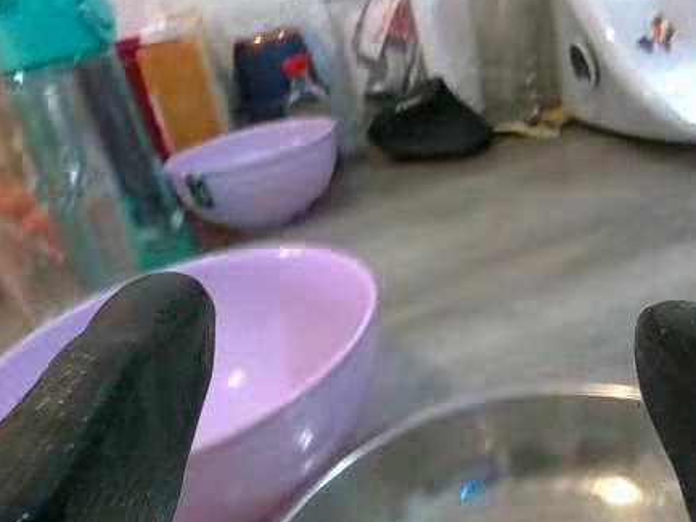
Query: I'd like the distance from the camera to the point at (x=450, y=497).
A: 3.7 inches
B: 0.9 inches
C: 7.6 inches
D: 1.8 inches
Result: C
Query: How much distance separates the camera from the point at (x=116, y=252)?
A: 13.5 inches
B: 21.3 inches
C: 33.7 inches
Result: A
Query: What distance is the point at (x=180, y=452) from the camera at?
A: 1.7 inches
B: 3.5 inches
C: 7.3 inches
Result: B
Query: Which one is closer up, the point at (x=45, y=297) or the point at (x=274, y=439)?
A: the point at (x=274, y=439)
B: the point at (x=45, y=297)
Result: A
Query: For the point at (x=201, y=5) and the point at (x=71, y=138), whose distance to the camera is larger?
A: the point at (x=201, y=5)
B: the point at (x=71, y=138)
Result: A
